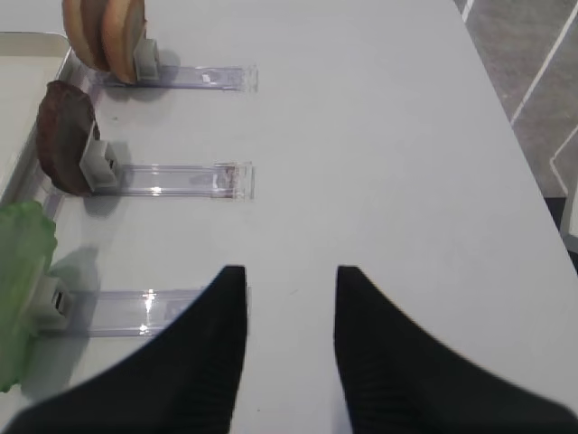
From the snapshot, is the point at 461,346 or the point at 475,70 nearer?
the point at 461,346

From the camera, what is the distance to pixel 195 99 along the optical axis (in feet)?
1.548

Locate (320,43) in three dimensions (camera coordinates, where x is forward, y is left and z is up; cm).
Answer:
(54.8, -3.5, 19.7)

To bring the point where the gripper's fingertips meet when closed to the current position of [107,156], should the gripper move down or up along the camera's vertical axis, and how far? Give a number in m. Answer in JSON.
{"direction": "up", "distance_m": 0.064}

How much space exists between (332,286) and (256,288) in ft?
0.200

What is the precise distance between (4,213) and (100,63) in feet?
0.725

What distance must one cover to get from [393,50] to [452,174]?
0.669ft

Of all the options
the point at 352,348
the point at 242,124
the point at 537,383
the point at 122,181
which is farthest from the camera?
the point at 242,124

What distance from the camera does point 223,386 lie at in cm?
8.8

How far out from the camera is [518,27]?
198.7 cm

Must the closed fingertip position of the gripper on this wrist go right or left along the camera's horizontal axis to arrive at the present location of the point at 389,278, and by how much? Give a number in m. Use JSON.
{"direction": "right", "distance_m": 0.080}

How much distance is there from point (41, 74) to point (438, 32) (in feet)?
1.571

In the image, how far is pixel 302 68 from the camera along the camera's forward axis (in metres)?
0.516

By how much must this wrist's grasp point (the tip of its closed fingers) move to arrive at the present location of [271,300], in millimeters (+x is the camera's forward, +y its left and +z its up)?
(218, 15, -50)

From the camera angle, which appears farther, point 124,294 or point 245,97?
point 245,97

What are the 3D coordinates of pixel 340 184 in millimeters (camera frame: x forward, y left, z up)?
(412, -45, 17)

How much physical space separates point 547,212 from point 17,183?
47.0 cm

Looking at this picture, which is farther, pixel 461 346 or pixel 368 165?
pixel 368 165

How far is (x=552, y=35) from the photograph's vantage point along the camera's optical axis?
1971 millimetres

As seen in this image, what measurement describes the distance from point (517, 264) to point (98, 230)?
350 mm

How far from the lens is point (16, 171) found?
1.249 feet

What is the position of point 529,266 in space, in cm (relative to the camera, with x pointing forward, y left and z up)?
(36.9, -19.8, -5.2)

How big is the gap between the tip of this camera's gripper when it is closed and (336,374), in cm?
21.3

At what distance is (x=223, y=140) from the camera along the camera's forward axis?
17.25 inches

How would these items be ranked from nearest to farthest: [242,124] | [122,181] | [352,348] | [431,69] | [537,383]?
[352,348]
[537,383]
[122,181]
[242,124]
[431,69]

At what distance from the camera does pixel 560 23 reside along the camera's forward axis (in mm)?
2035

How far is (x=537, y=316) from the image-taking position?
13.53 inches
